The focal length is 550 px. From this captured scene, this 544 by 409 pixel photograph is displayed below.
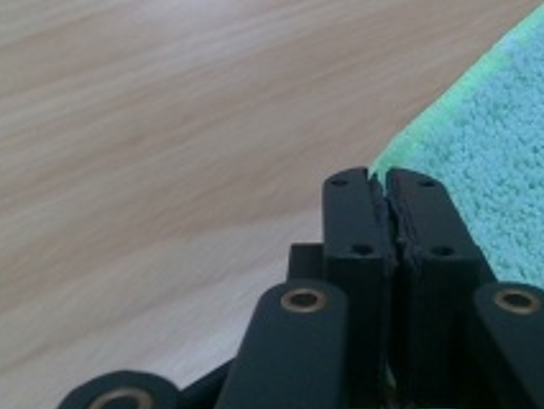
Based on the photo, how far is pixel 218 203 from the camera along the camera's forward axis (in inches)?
4.68

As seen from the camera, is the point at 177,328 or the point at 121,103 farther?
the point at 121,103

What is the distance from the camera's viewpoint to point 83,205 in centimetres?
12.0

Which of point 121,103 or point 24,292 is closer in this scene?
point 24,292

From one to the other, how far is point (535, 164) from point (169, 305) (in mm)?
77

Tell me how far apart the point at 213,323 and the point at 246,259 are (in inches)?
0.56

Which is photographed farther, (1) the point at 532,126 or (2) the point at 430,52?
(2) the point at 430,52

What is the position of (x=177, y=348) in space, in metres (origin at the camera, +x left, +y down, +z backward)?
(0.017, 0.027, -0.104)

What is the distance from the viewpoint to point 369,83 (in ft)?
0.437

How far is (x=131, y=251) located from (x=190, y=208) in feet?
0.048

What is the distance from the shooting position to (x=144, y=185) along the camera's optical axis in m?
0.121

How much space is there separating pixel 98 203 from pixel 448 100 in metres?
0.078

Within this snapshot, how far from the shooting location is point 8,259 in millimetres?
114

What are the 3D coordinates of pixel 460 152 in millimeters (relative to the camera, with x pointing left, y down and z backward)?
(-38, -11, -108)

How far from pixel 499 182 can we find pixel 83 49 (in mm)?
102

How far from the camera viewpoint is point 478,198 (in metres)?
0.101

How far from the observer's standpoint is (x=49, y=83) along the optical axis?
136 mm

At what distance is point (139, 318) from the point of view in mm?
108

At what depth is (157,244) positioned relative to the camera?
115 millimetres

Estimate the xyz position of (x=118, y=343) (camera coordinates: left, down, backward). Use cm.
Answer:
(2.8, 2.6, -10.5)

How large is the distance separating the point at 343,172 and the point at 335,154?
0.012 metres
